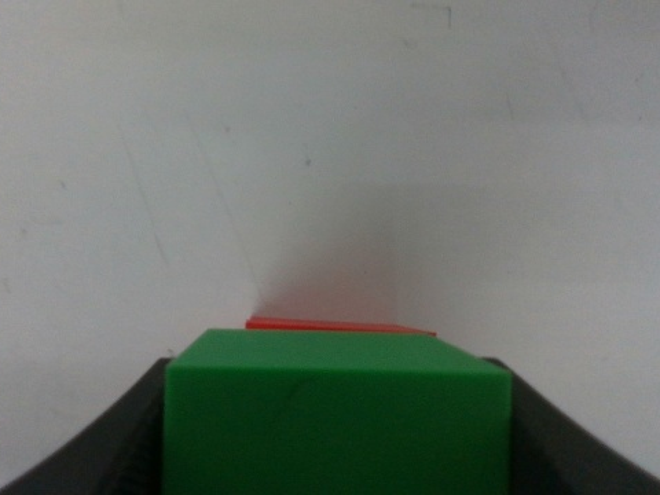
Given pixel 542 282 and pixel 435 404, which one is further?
pixel 542 282

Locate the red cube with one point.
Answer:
(341, 327)

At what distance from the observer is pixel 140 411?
92 mm

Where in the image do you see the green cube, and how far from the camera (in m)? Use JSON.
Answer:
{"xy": [338, 415], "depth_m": 0.102}

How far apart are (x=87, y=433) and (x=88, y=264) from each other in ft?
0.415

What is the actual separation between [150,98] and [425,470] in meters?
0.156

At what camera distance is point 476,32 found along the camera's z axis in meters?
0.222

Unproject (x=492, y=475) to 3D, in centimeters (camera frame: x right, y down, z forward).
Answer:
(2.5, 3.6, 10.0)

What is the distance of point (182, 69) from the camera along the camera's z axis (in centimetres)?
20.9

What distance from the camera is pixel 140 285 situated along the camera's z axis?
0.668 ft

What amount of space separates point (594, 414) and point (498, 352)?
0.127 feet

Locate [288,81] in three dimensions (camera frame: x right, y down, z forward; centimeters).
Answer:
(-1.4, -5.7, 21.3)

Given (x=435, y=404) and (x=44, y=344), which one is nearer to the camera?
(x=435, y=404)

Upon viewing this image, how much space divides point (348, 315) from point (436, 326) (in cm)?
3.0

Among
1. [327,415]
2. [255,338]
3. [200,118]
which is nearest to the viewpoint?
[327,415]

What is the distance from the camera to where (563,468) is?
0.269 feet

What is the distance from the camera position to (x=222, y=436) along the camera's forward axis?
99mm

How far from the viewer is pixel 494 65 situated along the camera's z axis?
222mm

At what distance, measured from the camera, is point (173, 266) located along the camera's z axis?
20.5cm
